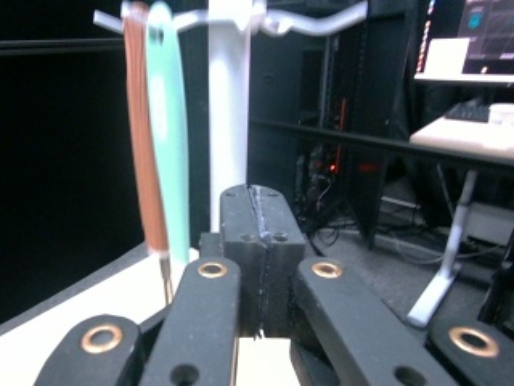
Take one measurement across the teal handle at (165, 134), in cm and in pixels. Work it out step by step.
Physical span ≈ 1.4 cm
Opposite edges: (153, 135), (186, 133)
Span in the image = sqrt((186 - 153)^2 + (135 - 133)^2) = 33 px
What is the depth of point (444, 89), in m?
1.581
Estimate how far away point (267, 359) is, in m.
0.481
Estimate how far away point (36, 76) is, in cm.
110.1
